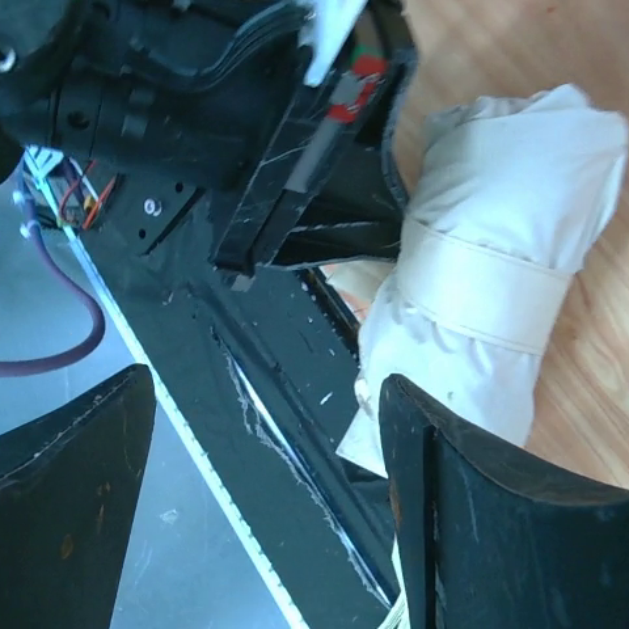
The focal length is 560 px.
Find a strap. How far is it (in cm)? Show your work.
Location: (490, 295)
Endpoints: (397, 263), (556, 317)
Size in the image = sqrt((556 - 397)**2 + (317 - 263)**2) = 168 px
Real size ~ 5.8 cm
Depth = focal length * real size / size in the image = 560 * 5.8 / 168 = 19.3 cm
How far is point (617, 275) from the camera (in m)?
0.222
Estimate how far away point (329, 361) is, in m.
0.293
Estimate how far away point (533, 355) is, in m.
0.196
